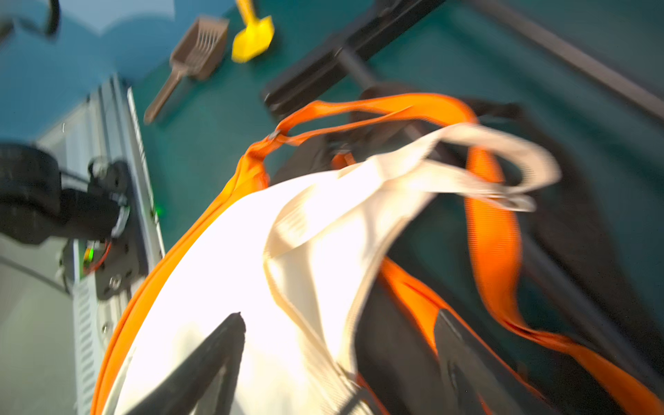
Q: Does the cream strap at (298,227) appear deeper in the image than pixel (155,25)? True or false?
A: False.
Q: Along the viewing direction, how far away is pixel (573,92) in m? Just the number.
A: 0.234
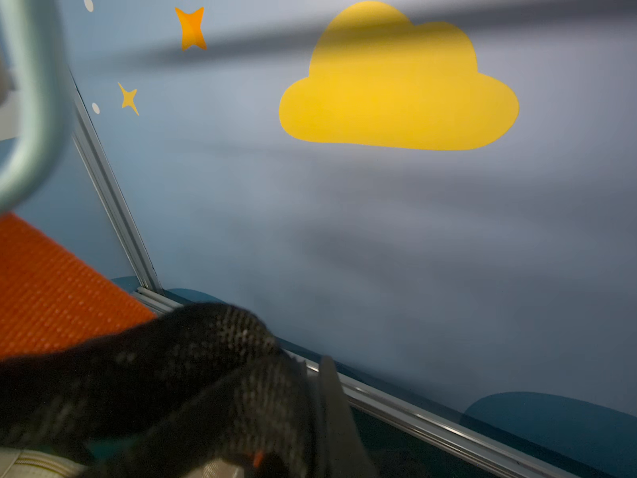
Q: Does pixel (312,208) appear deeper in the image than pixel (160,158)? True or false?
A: False.
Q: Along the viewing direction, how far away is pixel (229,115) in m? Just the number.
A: 0.380
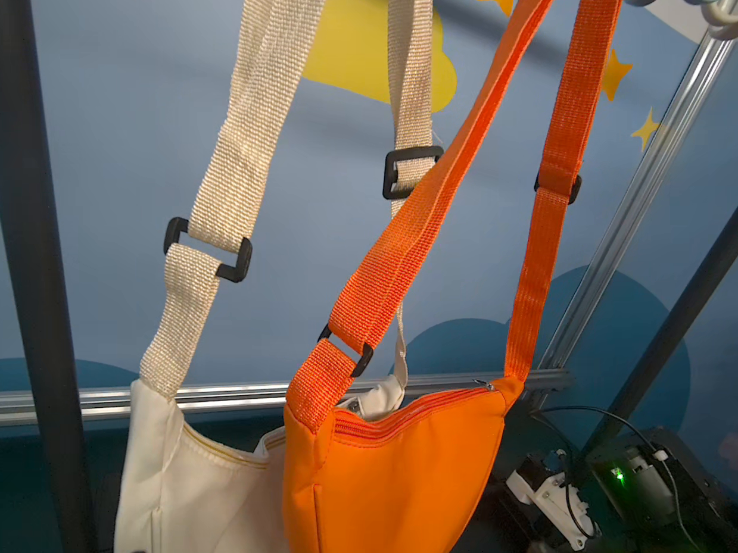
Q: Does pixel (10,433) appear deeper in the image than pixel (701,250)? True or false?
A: False.
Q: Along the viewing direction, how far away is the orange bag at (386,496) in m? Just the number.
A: 0.203
